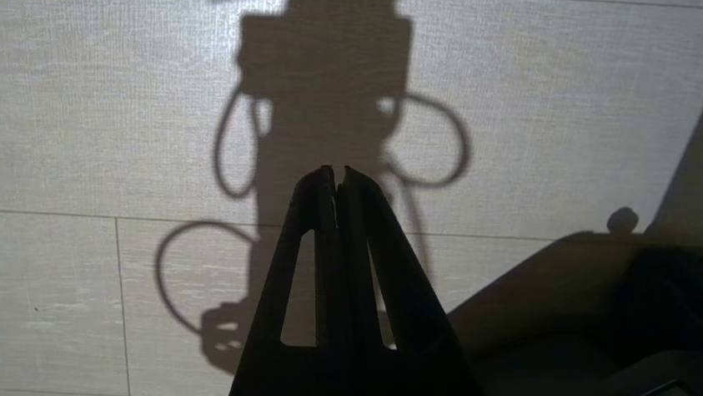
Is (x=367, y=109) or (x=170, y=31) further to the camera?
(x=367, y=109)

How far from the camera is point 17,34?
0.387 meters

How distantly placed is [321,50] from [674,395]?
1.034 feet

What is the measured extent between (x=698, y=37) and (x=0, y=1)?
53.0 cm

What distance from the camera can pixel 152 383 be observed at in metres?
0.516

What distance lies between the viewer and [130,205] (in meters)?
0.445

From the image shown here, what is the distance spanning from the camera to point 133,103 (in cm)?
41.5

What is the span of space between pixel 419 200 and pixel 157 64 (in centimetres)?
24.2

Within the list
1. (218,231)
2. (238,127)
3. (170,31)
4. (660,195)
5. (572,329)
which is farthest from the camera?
(572,329)

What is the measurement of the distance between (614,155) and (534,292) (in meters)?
0.138

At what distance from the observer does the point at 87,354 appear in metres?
0.496

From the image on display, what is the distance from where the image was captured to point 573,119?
46.1 cm

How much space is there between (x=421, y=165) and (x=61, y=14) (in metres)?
0.306

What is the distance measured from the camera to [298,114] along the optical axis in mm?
434

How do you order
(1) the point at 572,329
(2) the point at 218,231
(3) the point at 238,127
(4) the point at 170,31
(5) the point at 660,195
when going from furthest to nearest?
(1) the point at 572,329 > (5) the point at 660,195 > (2) the point at 218,231 > (3) the point at 238,127 > (4) the point at 170,31

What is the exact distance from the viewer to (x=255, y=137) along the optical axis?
436 mm

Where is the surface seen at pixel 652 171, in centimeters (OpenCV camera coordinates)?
(25.0, -2.2, 48.4)

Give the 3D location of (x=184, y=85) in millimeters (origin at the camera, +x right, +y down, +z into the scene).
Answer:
(-132, -88, 415)

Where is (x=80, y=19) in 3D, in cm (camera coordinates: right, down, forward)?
(-20.5, -13.5, 38.9)

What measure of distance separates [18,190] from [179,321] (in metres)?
0.183

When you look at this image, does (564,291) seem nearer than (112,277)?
No

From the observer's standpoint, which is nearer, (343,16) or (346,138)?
(343,16)

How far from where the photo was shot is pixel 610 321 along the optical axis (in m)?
0.534
